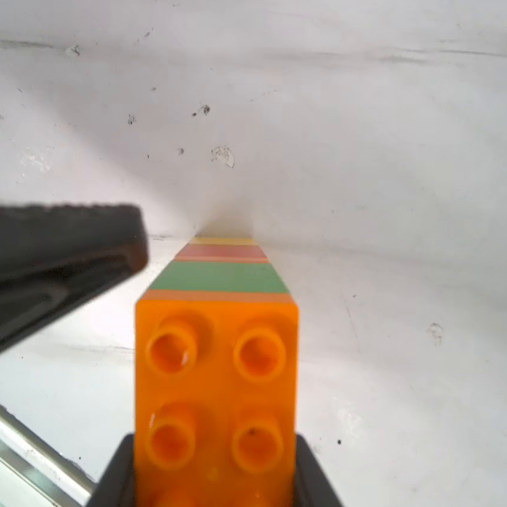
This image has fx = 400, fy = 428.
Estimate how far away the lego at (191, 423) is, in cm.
7.8
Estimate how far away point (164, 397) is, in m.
0.078
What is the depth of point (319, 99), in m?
0.202
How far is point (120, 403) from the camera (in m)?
0.219
